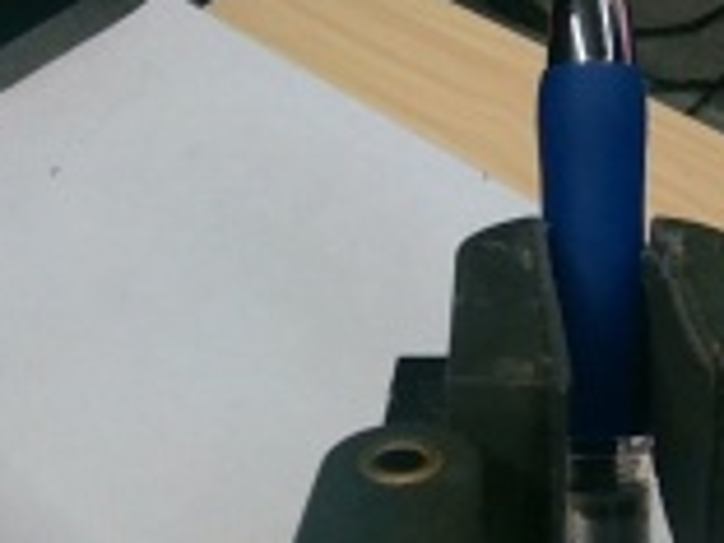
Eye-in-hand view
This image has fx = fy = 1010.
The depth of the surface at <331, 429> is 0.337 metres.
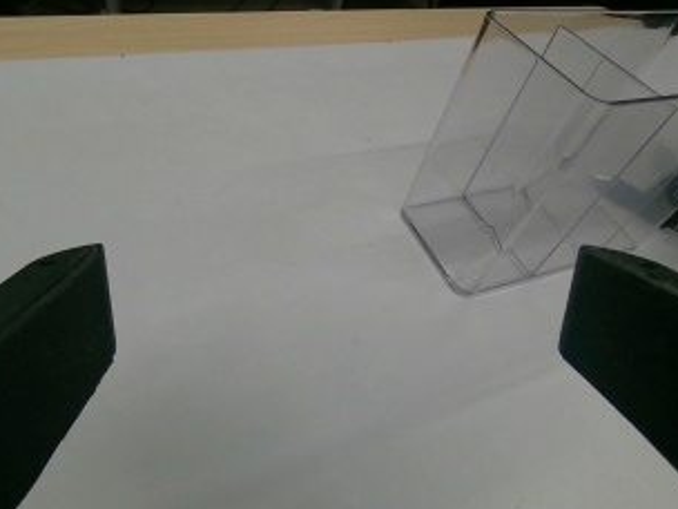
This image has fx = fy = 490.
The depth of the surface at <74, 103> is 0.255 metres.
